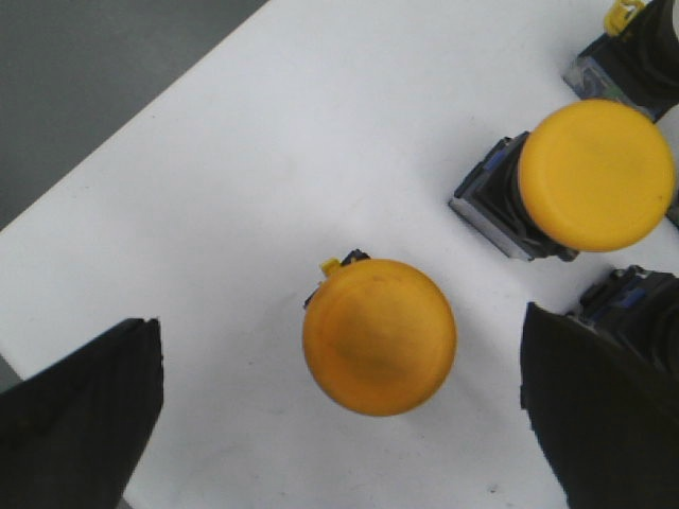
Along the viewing direction, how far away is the spot at pixel (152, 469) in centimeters?
about 19.8 cm
please estimate depth for the spot at pixel (381, 486)
Measure in centimeters.
about 19.8 cm
i need the depth for the spot at pixel (436, 122)
Measure in centimeters.
about 20.7 cm
Range to the spot at pixel (637, 486) in centimeters?
about 7.7 cm
Checking: how far is the spot at pixel (438, 453) from my camera right now in centimeters?
about 19.9 cm
What's the depth to the spot at pixel (175, 387) in centimeters?
about 19.9 cm
distance from camera to the spot at pixel (631, 85) in centimeters?
about 18.0 cm
